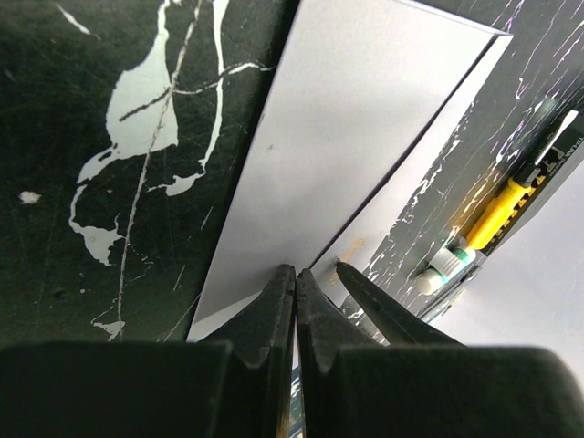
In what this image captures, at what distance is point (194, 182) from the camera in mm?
88

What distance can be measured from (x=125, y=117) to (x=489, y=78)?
14.7 centimetres

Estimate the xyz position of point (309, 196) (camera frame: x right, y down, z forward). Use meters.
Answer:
(0.006, -0.007, 0.122)

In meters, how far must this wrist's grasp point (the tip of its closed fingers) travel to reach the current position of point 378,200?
0.046

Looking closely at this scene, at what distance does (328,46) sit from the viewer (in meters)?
0.086

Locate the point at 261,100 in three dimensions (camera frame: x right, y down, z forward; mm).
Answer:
(-6, -25, 85)

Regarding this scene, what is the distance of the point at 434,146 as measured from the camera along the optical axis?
6.50 inches

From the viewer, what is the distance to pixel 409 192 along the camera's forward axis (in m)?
0.184

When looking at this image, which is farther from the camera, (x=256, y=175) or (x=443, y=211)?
(x=443, y=211)

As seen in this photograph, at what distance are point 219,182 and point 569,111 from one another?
0.295 m

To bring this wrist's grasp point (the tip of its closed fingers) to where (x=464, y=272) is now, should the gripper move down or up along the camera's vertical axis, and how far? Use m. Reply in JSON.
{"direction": "down", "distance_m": 0.061}

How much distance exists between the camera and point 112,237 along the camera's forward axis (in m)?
0.083

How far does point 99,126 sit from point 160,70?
13 mm

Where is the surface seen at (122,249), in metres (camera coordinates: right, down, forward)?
(-0.037, 0.007, 0.087)

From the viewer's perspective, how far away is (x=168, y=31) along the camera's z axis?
6.2cm

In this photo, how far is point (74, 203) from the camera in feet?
0.234

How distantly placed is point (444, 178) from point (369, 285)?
0.081 m

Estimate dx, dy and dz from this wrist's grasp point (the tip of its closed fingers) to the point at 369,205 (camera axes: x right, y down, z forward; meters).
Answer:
(0.031, -0.024, 0.010)

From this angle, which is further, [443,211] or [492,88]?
[443,211]

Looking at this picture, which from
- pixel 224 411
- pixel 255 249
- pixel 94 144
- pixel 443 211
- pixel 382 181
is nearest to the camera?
pixel 224 411

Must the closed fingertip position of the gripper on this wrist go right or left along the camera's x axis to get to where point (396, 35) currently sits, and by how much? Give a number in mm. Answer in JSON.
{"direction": "right", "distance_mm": 26}

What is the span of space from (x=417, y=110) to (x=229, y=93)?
78 millimetres

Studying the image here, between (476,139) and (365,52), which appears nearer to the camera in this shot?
(365,52)

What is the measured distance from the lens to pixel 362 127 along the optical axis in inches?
4.55

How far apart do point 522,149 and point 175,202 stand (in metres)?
0.282

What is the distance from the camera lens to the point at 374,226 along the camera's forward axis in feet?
0.597

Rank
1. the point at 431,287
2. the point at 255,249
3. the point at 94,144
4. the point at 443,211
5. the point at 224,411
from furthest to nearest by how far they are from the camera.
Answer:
the point at 431,287 > the point at 443,211 > the point at 255,249 > the point at 94,144 > the point at 224,411
